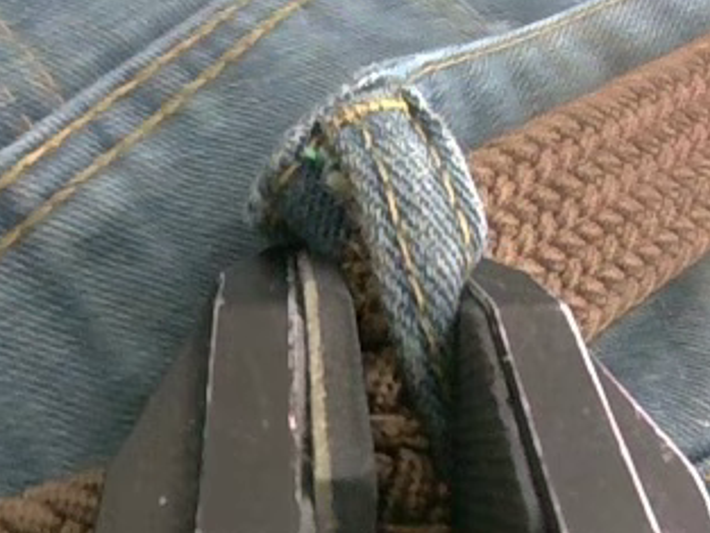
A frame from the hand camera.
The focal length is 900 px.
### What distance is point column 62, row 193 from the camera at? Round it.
About 0.10m.

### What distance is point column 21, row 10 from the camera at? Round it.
About 0.11m.

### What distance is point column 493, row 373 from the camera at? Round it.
About 0.07m.

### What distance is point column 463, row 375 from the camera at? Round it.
About 0.08m.

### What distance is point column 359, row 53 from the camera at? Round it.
About 0.13m.

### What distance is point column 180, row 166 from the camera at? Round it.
About 0.11m.

